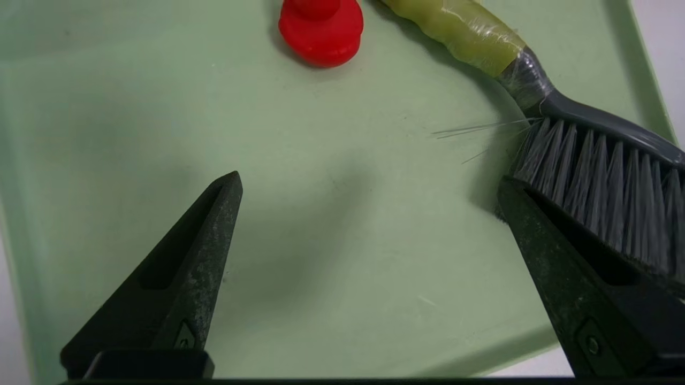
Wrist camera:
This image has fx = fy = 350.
- the red knob toy at (321, 29) camera depth: 0.18 metres
- point (78, 344) camera depth: 0.06 metres
- point (324, 263) camera depth: 0.19 metres
- point (622, 202) camera depth: 0.17 metres
- point (387, 337) camera depth: 0.19 metres
- point (569, 45) camera depth: 0.23 metres
- the red knob toy at (321, 29) to point (359, 315) straight line: 0.16 metres
